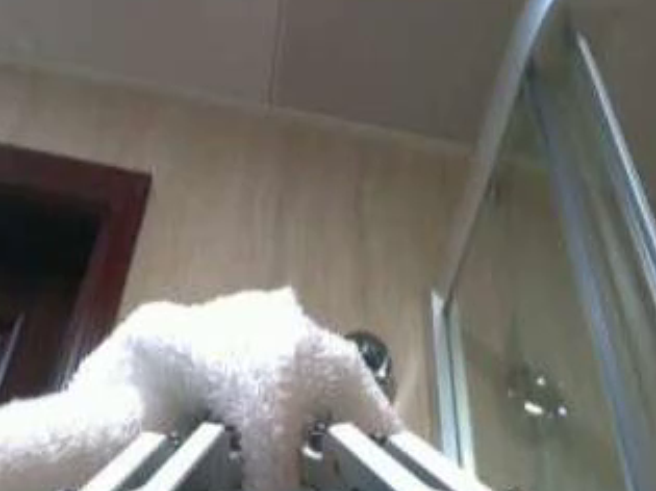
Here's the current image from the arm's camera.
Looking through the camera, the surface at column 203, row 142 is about 131.5 cm away.
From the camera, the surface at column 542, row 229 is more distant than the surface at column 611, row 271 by 17.6 cm.
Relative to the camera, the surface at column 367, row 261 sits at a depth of 121.7 cm.
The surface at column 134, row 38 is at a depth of 130.9 cm.
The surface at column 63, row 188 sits 115.5 cm from the camera.
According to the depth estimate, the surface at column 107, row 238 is 112.5 cm from the camera.
